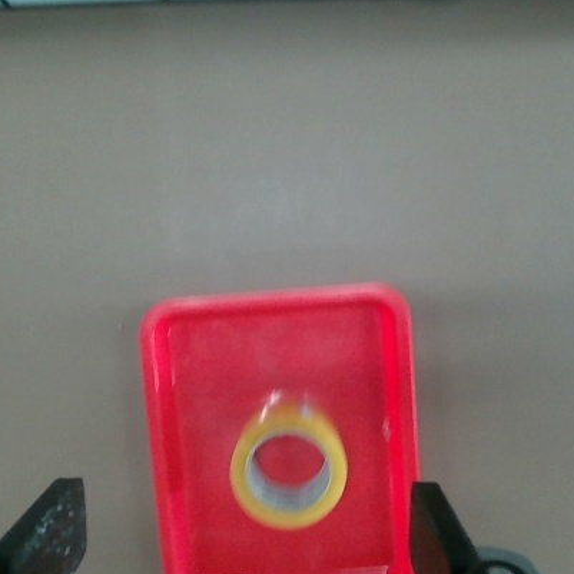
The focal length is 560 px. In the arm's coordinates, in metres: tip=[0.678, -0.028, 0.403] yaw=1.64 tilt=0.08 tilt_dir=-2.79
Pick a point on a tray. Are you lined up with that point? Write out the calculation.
Tray: at (188, 377)
Where the gripper would land: (285, 337)
Error right in the picture ≈ -0.102 m
Error up in the picture ≈ -0.041 m
Picture right, in the arm's axes = (cos(yaw), sin(yaw)) = (cos(1.64), sin(1.64)) = (-0.069, 0.998)
Picture up, in the arm's axes = (-sin(yaw), cos(yaw)) = (-0.998, -0.069)
Move = error right * picture right + error up * picture up = -0.102 * (-0.069, 0.998) + (-0.041) * (-0.998, -0.069) = (0.048, -0.099) m
Goal = tip + move = (0.678, -0.028) + (0.048, -0.099) = (0.726, -0.127) m
Length of the move = sqrt(0.048^2 + (-0.099)^2) = 0.110 m
Lined up (within 0.02 m)? 0.110 >= 0.02, so no
